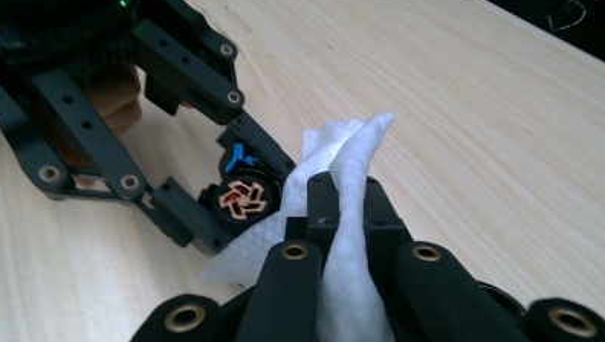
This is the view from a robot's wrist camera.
Tell me whether the point at <566, 58> is closer to the camera than the point at <95, 287>. no
Quick one: the point at <465, 83> or the point at <587, 8>, which is farther out from the camera? point at <587, 8>
distance camera the point at <147, 245>
Measure in m. Digits only. 0.172
How far off is the point at <135, 5> from whoever took this picture, in m? Digits only. 0.127
Give me the depth of the point at <90, 90>. Measure in m. Digits only. 0.146
How far is it from the point at <147, 245> over to the point at <90, 90>, in m? Digits only. 0.079
what's the real distance the point at <95, 287> to the point at <135, 5>
Measure in m. Digits only. 0.127
